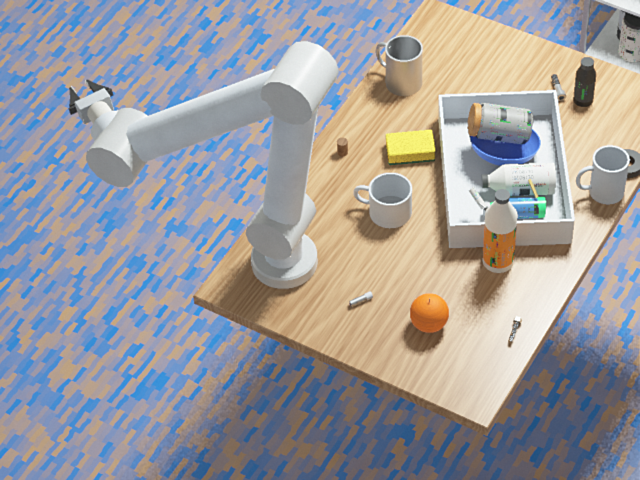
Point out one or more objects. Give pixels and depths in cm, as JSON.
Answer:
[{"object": "bottle", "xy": [500, 234], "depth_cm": 360.2}, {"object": "jar", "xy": [500, 123], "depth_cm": 381.8}]

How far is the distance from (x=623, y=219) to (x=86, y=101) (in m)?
1.839

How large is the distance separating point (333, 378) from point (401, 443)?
262mm

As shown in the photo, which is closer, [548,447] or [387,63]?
[387,63]

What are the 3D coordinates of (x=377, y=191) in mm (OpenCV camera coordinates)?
(124, -105, 3814)

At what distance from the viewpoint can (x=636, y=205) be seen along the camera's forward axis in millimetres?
4844

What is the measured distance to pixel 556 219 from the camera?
12.097 ft

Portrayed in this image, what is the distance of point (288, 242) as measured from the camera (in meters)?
3.568

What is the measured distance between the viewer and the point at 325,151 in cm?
393.6

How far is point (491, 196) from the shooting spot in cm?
383.0

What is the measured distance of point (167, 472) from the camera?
14.272 ft

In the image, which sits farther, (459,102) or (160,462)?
(160,462)

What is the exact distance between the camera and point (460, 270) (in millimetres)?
3706

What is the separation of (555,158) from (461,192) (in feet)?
0.757

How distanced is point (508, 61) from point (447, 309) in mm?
782

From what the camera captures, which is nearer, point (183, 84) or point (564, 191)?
point (564, 191)

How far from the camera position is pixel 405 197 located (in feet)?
12.536

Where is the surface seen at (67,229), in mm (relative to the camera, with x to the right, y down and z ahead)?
(-695, -29, 4865)
